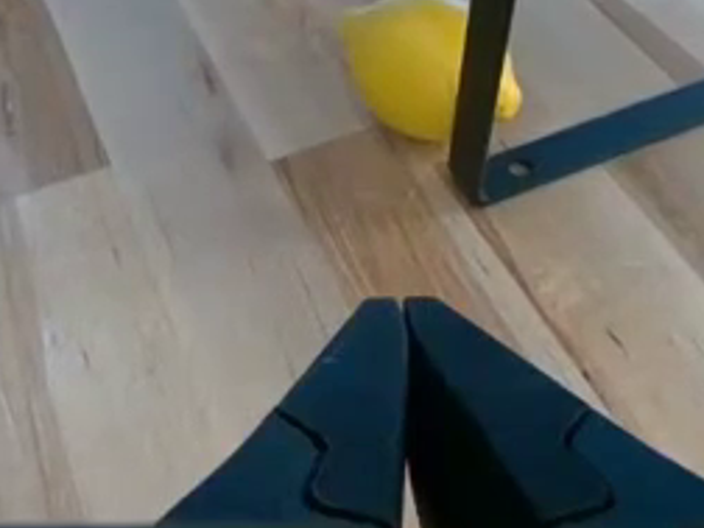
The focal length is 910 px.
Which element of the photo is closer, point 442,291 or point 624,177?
point 442,291

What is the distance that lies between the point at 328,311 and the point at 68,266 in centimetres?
7.3

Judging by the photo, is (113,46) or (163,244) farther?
(113,46)

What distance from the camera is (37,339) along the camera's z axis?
236 millimetres

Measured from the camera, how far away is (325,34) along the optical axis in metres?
0.311

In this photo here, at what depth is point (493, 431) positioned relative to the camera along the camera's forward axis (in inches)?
2.85

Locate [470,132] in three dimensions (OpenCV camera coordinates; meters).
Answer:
(0.032, -0.036, 0.245)

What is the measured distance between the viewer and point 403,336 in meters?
0.093

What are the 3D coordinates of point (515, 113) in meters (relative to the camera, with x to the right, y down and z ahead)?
(0.047, -0.044, 0.262)

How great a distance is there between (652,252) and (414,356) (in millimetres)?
185

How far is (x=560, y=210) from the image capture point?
10.40 inches

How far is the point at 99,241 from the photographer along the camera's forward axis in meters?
0.256

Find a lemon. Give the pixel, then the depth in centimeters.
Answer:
(428, 62), 25.6 centimeters

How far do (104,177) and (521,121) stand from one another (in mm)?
130

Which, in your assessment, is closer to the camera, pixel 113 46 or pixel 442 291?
pixel 442 291

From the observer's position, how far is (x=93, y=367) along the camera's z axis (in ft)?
0.762

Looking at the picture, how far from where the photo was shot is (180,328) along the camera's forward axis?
0.239 meters

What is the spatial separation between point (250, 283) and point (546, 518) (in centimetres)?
19.2
